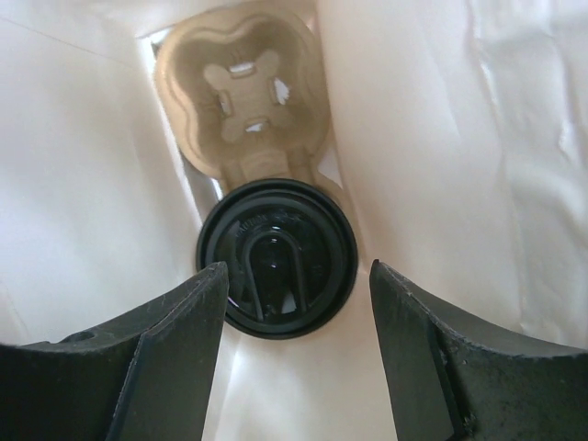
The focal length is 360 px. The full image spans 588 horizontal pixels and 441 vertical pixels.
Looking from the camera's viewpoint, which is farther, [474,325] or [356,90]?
[356,90]

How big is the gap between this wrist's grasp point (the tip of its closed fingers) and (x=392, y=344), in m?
0.05

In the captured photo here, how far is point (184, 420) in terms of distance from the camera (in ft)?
0.32

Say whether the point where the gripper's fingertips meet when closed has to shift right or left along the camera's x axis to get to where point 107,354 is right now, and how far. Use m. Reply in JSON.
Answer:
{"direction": "left", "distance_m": 0.031}

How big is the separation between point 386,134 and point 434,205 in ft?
0.10

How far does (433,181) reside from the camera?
5.05 inches

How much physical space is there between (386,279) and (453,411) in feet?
0.20

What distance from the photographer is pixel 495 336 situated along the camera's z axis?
0.08 m

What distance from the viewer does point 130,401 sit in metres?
0.07

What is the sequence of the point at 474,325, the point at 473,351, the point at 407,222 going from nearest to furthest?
1. the point at 473,351
2. the point at 474,325
3. the point at 407,222

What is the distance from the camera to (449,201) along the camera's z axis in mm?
127

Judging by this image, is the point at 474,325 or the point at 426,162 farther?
the point at 426,162

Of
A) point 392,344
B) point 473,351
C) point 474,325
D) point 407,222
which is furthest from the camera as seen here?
point 407,222

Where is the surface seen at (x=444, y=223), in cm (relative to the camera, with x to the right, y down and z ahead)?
(5.1, -0.1, 13.0)

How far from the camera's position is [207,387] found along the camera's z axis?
0.12 m

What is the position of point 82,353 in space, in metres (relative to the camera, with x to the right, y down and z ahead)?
(-0.033, 0.019, 0.054)

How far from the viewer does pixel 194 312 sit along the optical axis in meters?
0.10

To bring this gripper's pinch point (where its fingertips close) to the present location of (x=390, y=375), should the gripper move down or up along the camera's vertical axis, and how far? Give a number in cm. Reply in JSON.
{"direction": "down", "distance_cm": 3.2}

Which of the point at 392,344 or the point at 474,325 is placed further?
the point at 392,344

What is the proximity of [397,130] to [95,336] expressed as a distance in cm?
11.0

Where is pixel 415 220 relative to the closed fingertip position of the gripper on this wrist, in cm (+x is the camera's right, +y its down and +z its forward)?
(4.4, -2.0, -1.4)

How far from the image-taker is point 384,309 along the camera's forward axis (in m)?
0.13

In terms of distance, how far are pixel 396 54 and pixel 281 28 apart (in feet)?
0.15

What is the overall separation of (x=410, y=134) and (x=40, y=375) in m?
0.12

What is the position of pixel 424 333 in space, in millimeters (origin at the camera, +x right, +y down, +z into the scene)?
(30, 26, 87)

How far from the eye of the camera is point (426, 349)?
0.281 ft
